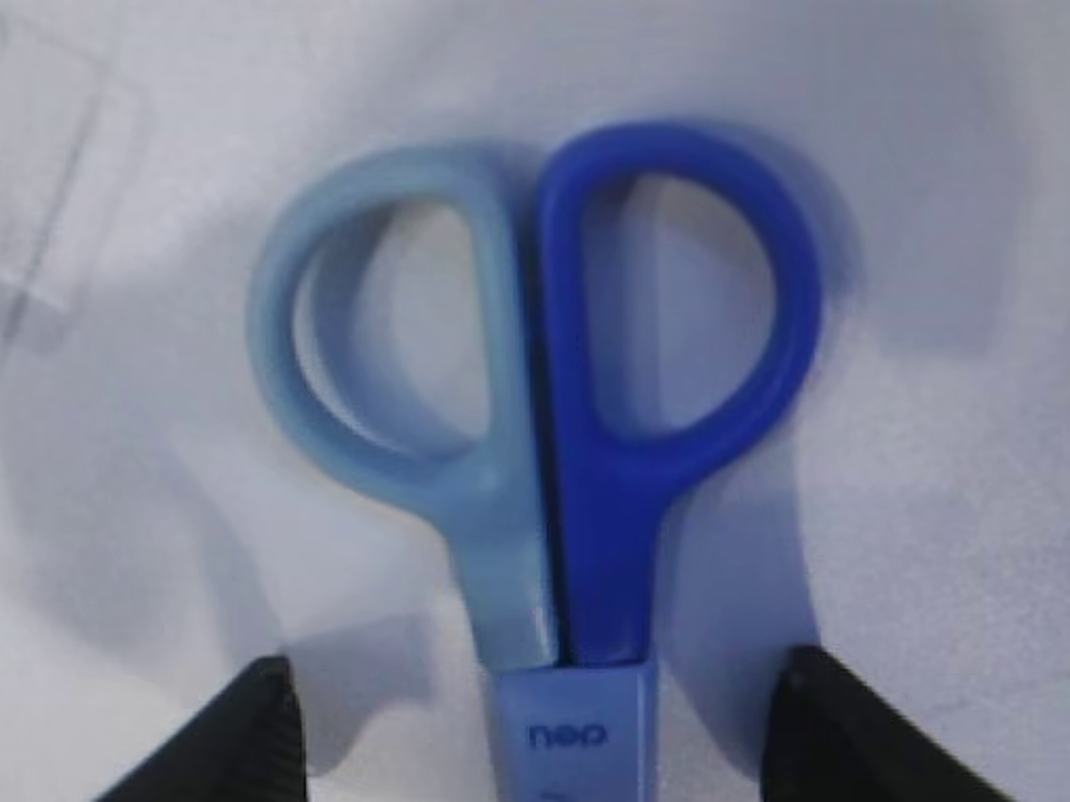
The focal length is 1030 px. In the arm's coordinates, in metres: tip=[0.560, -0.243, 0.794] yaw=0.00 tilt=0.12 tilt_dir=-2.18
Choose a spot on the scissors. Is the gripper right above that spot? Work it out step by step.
Scissors: at (547, 511)
Where the gripper would land: (530, 683)
Gap right in the image ≈ 0.001 m
Gap up in the image ≈ 0.024 m
Image right, in the arm's axes = (cos(yaw), sin(yaw)) = (cos(0.00), sin(0.00)) = (1.000, 0.000)
Image up, in the arm's axes = (-sin(yaw), cos(yaw)) = (0.000, 1.000)
Move = gap right * image right + gap up * image up = 0.001 * (1.000, 0.000) + 0.024 * (0.000, 1.000) = (0.001, 0.024) m
Goal = tip + move = (0.560, -0.243) + (0.001, 0.024) = (0.561, -0.219) m
Distance to move = sqrt(0.001^2 + 0.024^2) = 0.024 m
Lined up (within 0.02 m)? 0.024 >= 0.02, so no
